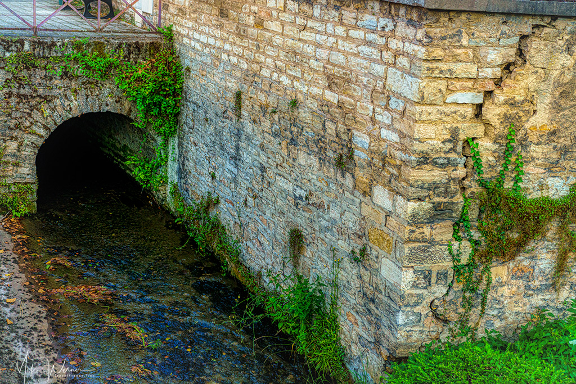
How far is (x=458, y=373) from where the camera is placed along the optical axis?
14.0 ft

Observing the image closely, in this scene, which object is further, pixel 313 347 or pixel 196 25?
pixel 196 25

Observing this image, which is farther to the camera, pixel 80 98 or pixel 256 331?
pixel 80 98

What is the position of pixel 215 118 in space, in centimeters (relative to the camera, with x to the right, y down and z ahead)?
(-93, -95, 758)

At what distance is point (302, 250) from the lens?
595 centimetres

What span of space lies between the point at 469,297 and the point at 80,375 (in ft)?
11.3

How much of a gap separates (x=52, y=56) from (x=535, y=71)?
6.27 metres

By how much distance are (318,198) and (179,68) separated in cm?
391

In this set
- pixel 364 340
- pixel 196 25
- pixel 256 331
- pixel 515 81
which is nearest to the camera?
pixel 515 81

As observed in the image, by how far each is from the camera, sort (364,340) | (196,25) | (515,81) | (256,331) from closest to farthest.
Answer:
(515,81) → (364,340) → (256,331) → (196,25)

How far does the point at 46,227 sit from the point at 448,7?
6.49 meters

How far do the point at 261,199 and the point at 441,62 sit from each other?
10.1ft

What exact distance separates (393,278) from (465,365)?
0.82 m

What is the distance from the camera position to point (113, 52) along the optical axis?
829cm

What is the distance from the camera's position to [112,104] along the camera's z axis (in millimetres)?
8508

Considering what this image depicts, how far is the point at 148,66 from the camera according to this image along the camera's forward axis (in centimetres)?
841

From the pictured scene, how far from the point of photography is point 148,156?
961 centimetres

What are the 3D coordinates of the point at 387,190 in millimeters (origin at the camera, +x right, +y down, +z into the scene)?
(773, -9, 4586)

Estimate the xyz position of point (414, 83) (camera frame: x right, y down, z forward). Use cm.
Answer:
(89, -76, 415)

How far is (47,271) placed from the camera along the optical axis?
707cm

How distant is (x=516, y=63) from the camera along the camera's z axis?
13.9 ft

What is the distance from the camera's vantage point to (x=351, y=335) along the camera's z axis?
5.27 meters

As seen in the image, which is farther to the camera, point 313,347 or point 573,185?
point 313,347
